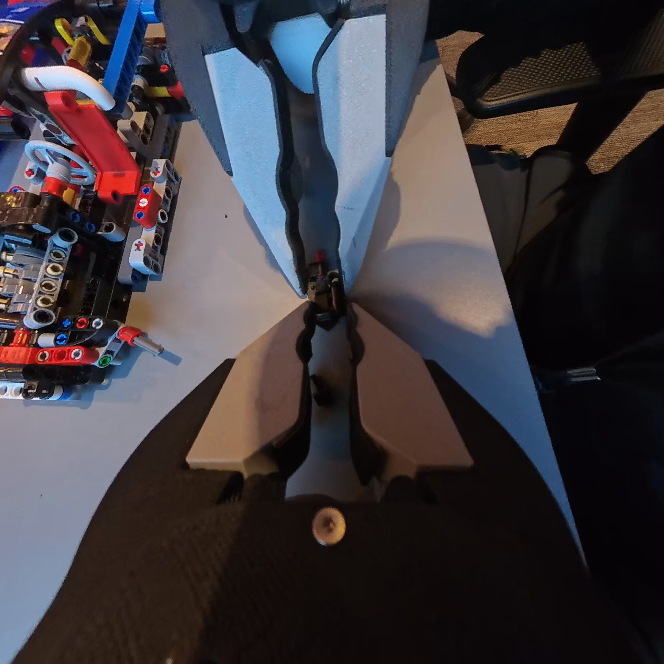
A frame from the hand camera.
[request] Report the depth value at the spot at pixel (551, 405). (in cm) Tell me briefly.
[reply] The spot at pixel (551, 405) is at a depth of 19.2 cm.
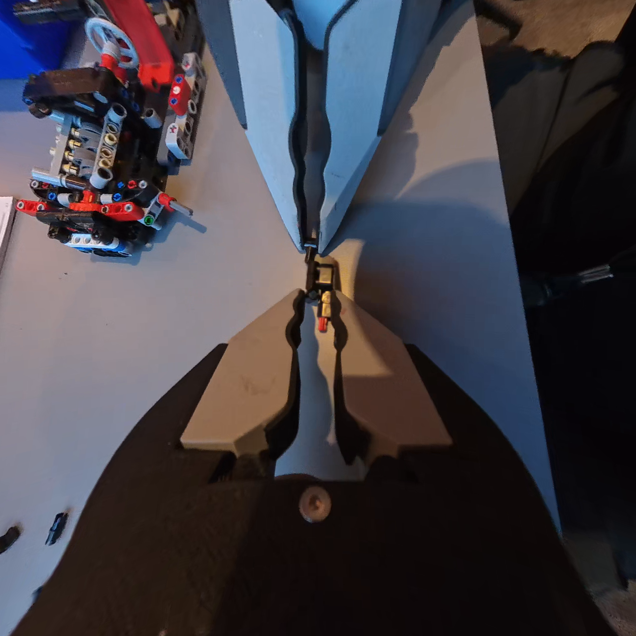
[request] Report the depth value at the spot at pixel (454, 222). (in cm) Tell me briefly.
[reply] The spot at pixel (454, 222) is at a depth of 15.4 cm.
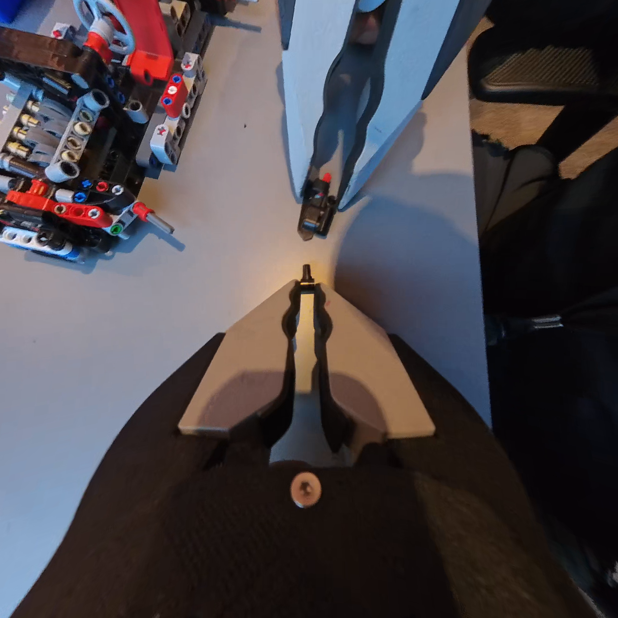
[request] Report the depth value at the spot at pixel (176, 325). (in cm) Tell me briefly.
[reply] The spot at pixel (176, 325) is at a depth of 14.7 cm.
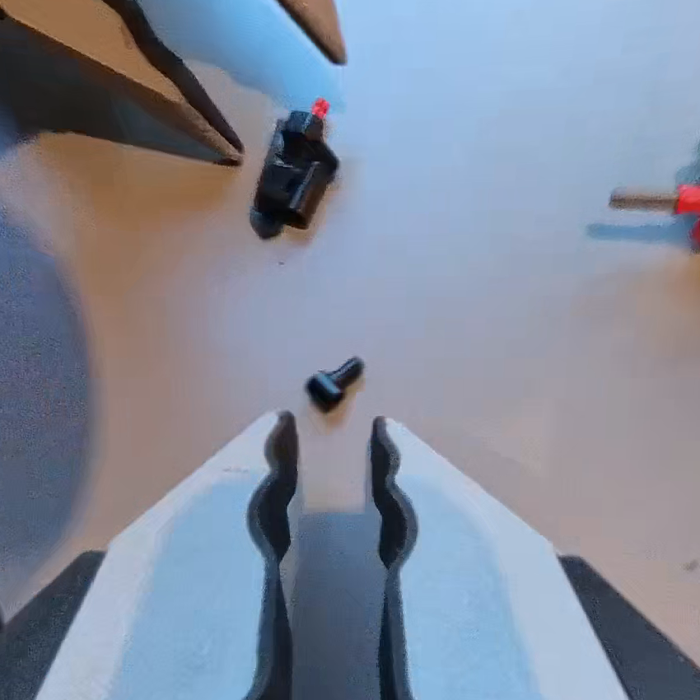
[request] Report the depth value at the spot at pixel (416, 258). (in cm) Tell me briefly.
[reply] The spot at pixel (416, 258) is at a depth of 19.3 cm.
